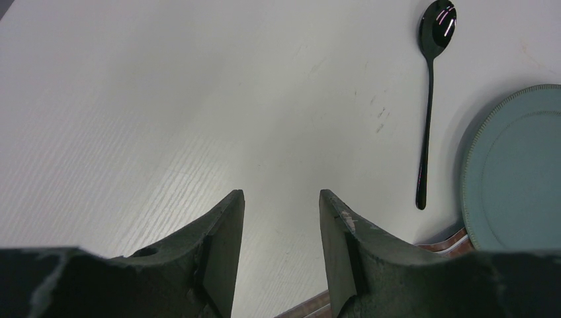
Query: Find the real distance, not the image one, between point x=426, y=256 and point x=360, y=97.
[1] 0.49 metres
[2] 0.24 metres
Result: 2
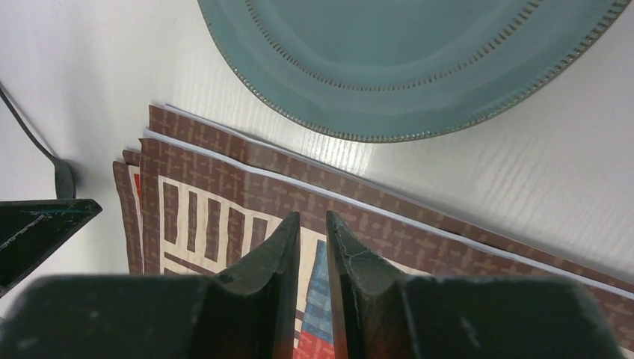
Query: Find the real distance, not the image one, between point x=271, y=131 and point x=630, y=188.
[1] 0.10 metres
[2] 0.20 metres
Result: 2
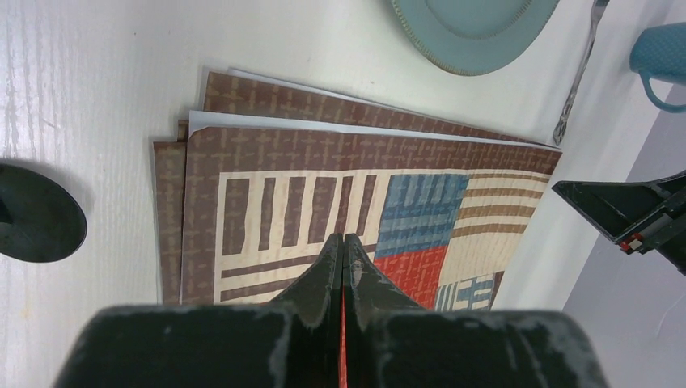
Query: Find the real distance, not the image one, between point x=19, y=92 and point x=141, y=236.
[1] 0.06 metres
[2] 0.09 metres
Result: 2
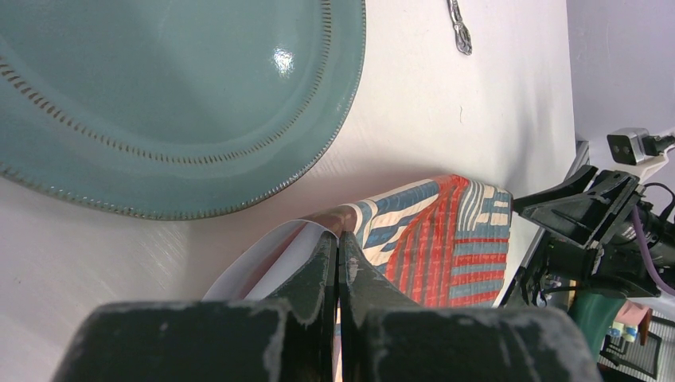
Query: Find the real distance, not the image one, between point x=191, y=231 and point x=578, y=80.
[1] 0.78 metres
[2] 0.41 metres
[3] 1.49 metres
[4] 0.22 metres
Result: 1
